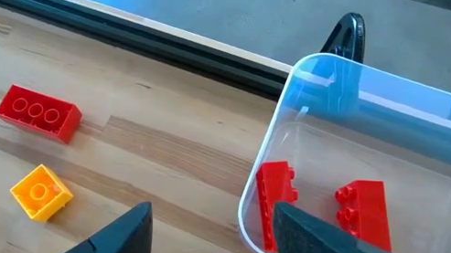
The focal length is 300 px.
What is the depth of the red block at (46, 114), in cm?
25.5
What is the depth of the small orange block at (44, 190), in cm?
22.2
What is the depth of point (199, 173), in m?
0.26
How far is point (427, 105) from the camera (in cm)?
20.4
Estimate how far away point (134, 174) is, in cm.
25.8
